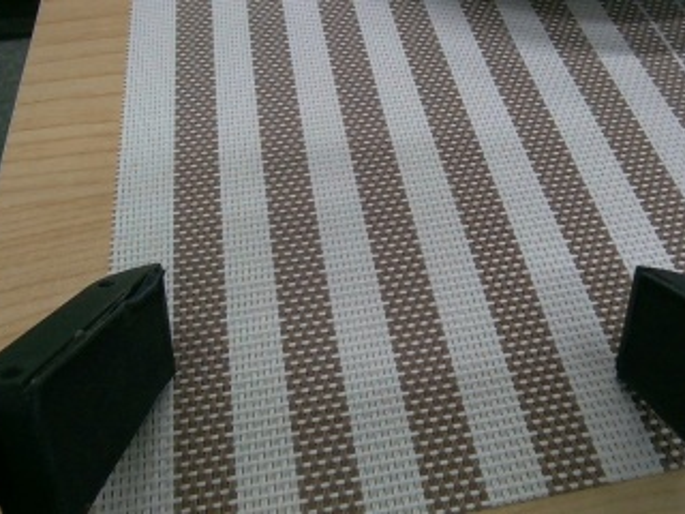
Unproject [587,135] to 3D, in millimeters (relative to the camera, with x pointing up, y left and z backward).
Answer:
(32, -65, -122)

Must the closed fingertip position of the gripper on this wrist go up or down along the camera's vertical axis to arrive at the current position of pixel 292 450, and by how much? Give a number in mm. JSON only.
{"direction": "down", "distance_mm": 29}

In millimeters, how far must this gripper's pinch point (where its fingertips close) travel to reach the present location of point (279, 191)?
37

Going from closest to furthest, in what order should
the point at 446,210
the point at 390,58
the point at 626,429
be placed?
the point at 626,429
the point at 446,210
the point at 390,58

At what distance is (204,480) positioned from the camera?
0.086 m

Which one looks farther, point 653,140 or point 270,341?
point 653,140

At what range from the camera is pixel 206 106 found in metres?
0.130

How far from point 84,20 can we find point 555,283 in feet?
0.524

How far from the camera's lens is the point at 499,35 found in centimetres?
14.1

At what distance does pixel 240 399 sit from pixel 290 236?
0.125 ft

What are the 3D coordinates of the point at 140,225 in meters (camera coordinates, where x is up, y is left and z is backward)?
(0.007, 0.049, -0.112)

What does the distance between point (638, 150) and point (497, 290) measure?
5.8cm

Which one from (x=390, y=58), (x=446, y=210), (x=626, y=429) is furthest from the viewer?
(x=390, y=58)

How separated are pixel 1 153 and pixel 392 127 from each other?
1092mm

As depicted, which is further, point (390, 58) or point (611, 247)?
point (390, 58)

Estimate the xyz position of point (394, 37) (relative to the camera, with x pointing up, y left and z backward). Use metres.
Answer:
(0.067, -0.016, -0.141)

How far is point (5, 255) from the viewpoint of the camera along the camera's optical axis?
111mm

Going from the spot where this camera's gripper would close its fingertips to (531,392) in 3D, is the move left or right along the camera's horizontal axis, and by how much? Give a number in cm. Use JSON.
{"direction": "right", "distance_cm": 2.6}

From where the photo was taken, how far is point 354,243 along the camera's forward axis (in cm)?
10.9

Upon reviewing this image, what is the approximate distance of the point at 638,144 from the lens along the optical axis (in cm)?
12.0

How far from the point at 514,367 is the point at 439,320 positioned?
0.018 meters

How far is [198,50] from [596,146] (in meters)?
0.117

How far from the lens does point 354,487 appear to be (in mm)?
85

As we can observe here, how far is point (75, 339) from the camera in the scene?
0.064m

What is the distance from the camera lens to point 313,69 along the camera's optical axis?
0.135 m

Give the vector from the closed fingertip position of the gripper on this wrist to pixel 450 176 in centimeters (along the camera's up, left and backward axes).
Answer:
(2.8, -1.5, -0.4)

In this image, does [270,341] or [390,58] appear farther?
[390,58]
